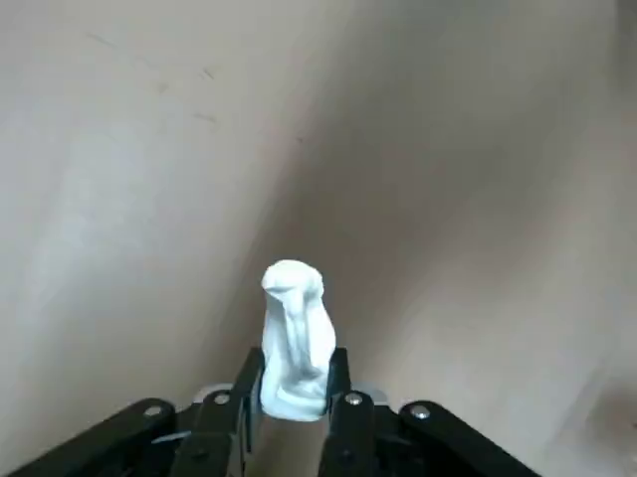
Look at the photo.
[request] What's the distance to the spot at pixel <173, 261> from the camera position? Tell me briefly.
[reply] About 14.2in from the camera.
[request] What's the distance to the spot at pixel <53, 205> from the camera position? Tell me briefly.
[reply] The camera is 13.2in from the spot at pixel <53, 205>.
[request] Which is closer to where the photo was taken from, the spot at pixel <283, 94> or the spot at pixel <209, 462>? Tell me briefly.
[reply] Pretty sure it's the spot at pixel <209, 462>.
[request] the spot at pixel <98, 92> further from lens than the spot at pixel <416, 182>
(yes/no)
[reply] no
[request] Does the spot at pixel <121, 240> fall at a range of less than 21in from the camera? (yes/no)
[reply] yes
